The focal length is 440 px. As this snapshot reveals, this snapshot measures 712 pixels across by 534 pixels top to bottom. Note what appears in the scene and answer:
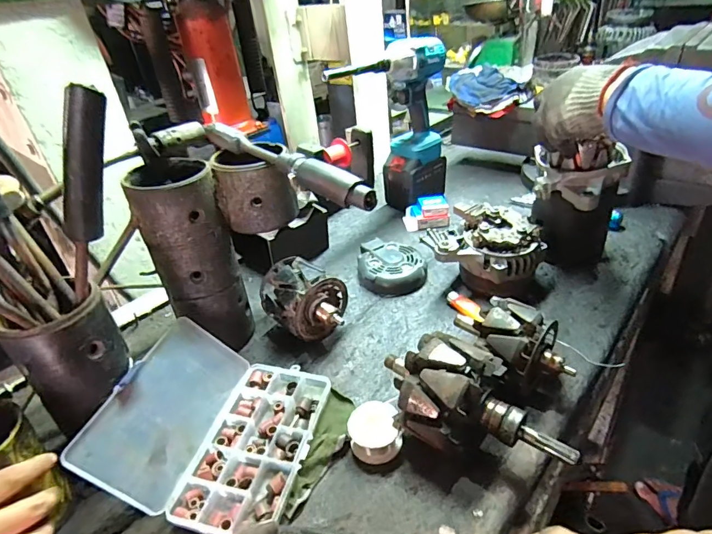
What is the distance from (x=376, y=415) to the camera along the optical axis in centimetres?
44.1

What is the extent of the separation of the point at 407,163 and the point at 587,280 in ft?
1.19

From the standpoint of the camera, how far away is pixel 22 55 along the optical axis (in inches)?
22.75

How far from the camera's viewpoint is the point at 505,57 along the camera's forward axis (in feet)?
4.62

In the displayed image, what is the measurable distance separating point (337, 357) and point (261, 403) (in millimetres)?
113

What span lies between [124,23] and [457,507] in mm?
1079

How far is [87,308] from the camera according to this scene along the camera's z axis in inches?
15.14

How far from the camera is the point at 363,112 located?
42.83 inches

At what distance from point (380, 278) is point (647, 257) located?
0.42m

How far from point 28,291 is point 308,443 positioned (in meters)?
0.29

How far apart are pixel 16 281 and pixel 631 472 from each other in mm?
1452

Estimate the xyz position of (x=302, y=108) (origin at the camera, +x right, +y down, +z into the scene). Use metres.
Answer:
(-0.158, -0.473, 1.307)

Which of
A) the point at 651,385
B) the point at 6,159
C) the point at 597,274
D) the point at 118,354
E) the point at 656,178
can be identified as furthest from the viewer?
the point at 651,385

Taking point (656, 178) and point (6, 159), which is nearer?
point (6, 159)

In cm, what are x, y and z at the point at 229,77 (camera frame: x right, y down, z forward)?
(-26.2, -39.5, 92.3)

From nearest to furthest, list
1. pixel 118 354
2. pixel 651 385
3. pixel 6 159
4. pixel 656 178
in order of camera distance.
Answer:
pixel 118 354 < pixel 6 159 < pixel 656 178 < pixel 651 385

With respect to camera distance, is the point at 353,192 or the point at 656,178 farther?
the point at 656,178

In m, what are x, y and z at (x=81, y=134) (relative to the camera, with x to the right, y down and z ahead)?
(-0.212, -0.102, 0.347)

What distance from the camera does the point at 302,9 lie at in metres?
1.16

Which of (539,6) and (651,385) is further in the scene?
(651,385)

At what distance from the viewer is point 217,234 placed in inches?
19.46

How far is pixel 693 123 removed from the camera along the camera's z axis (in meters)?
0.34

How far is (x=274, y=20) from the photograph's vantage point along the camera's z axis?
1.14 metres
